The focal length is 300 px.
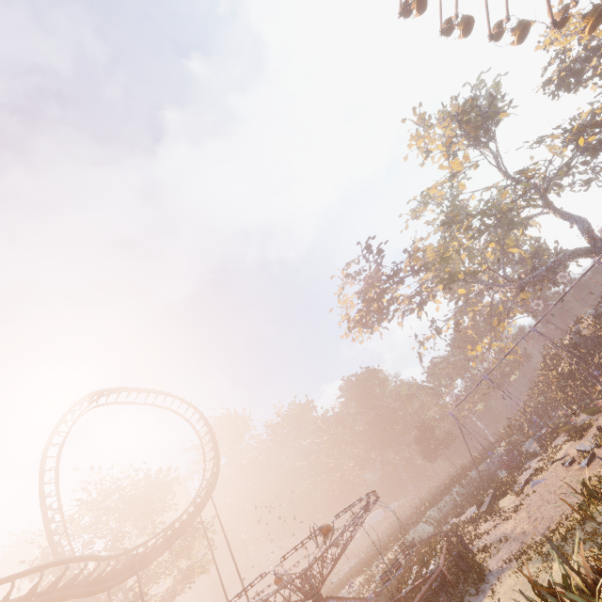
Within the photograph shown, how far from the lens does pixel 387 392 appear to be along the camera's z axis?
70500 millimetres

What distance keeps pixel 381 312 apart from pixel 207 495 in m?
26.6

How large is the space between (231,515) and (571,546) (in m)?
71.1

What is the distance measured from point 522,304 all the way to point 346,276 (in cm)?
2347

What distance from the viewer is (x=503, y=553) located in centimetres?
1034

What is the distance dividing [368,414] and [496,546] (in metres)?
64.2

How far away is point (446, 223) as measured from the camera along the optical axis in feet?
98.4

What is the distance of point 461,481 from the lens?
105ft

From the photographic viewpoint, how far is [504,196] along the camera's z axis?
1259 inches

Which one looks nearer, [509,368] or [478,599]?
[478,599]

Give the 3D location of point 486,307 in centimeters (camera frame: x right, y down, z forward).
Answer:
(3121, 103, 5056)

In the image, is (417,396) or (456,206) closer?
(456,206)

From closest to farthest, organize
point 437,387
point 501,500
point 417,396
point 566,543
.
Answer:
point 566,543 → point 501,500 → point 417,396 → point 437,387

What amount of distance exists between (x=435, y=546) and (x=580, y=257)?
106 feet

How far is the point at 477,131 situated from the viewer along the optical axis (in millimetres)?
36062

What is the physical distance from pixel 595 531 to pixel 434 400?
71784mm

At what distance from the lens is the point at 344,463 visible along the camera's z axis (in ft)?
254

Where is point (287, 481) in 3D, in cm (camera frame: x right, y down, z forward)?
(-306, 4043, 6756)

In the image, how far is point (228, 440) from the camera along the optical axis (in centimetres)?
7625

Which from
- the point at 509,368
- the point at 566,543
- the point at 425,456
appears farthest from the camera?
the point at 509,368

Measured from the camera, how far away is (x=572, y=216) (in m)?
31.9

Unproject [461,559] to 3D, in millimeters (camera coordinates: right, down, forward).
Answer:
(5986, 9637, 11234)

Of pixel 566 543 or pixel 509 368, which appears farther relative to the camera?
pixel 509 368
